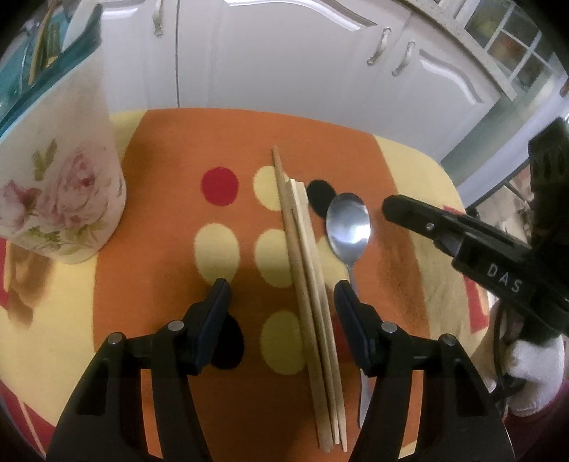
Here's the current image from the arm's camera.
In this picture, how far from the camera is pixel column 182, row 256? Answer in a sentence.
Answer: Pixel column 182, row 256 sits 13 cm from the camera.
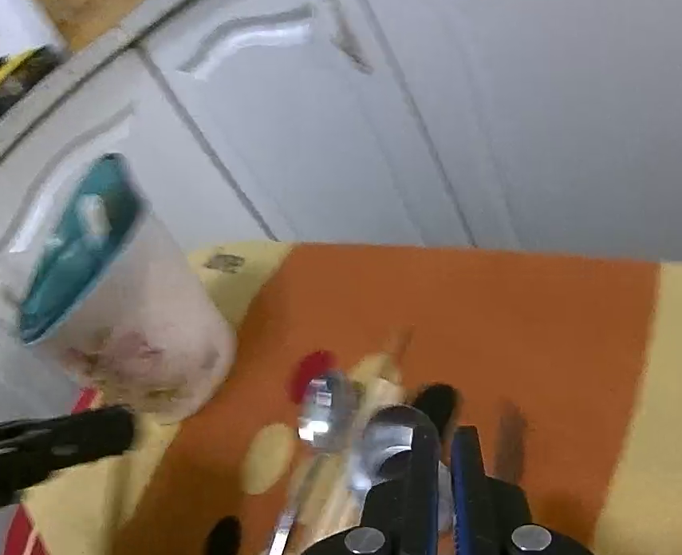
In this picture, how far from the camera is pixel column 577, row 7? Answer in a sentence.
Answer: Pixel column 577, row 7 sits 36 cm from the camera.
